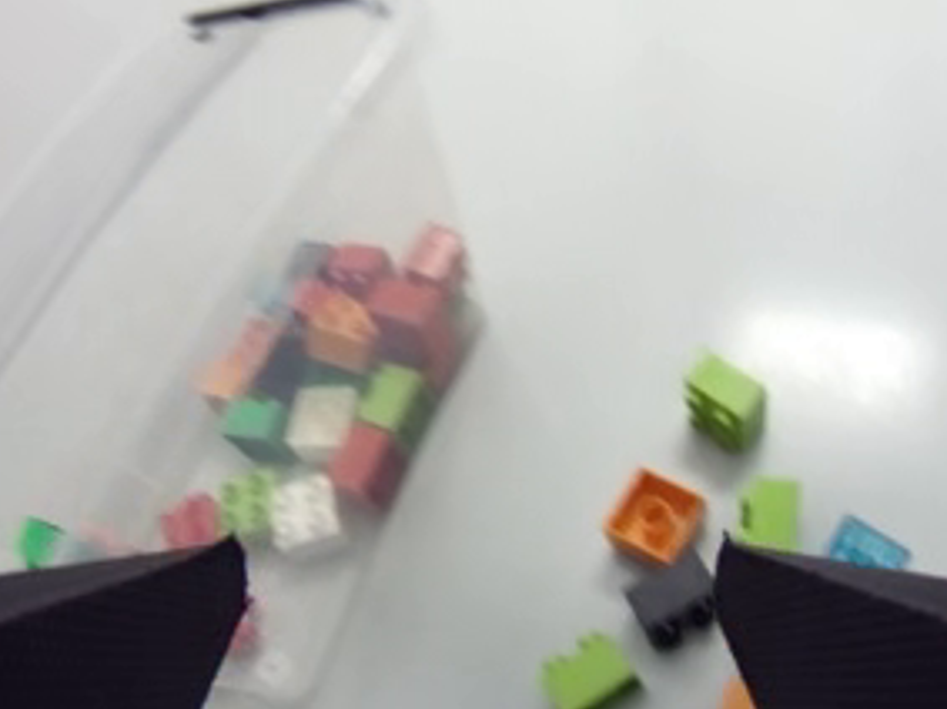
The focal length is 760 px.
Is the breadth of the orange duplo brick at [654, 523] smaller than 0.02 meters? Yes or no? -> No.
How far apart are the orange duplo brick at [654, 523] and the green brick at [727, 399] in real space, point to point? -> 0.059 meters.
